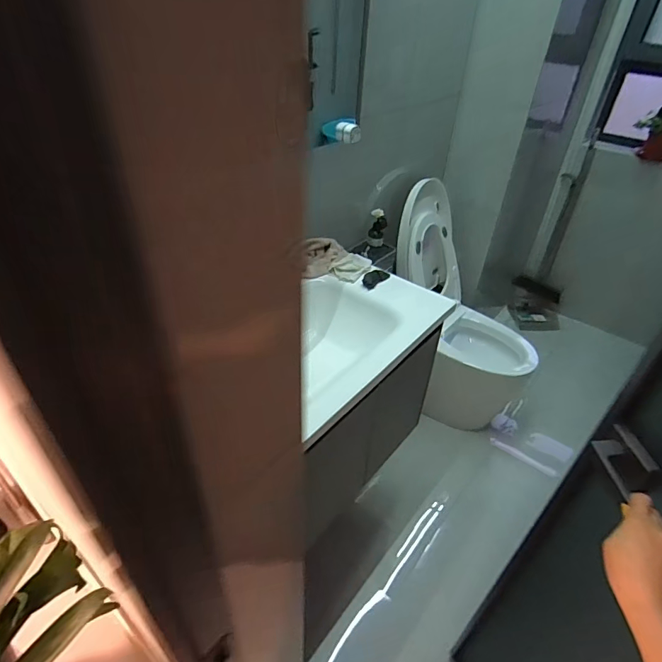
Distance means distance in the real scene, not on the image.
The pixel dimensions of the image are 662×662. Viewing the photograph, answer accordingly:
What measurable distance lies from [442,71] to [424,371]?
1.131 meters

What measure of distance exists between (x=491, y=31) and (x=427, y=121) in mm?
357

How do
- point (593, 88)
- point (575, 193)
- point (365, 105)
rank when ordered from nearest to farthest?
point (365, 105) < point (593, 88) < point (575, 193)

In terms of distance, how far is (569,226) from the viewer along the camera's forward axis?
7.351 ft

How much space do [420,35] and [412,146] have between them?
15.19 inches

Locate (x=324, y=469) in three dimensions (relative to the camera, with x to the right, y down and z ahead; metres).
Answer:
(-0.018, 0.414, 1.283)

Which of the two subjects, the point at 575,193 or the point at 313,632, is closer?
the point at 313,632

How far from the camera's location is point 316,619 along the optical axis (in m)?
1.181

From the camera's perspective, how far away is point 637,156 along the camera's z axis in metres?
1.946

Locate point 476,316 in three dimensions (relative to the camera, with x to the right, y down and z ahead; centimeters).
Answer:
(62.1, -6.1, 182.1)

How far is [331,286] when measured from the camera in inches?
47.35

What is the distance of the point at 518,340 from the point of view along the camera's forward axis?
174.0 cm

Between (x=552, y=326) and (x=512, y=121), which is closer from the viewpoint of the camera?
(x=512, y=121)

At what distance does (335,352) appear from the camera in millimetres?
1151

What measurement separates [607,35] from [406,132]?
3.240ft

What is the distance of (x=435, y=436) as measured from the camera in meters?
1.842

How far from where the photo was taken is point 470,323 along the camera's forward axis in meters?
1.811

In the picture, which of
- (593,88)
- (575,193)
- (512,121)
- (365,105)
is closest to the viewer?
(512,121)

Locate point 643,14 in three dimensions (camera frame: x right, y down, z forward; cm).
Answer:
(128.8, -130.0, 176.7)

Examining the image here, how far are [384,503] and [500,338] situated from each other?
826 mm

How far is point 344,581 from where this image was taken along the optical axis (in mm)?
1263

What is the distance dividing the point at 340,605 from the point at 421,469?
715 mm

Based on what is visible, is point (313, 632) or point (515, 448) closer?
point (313, 632)
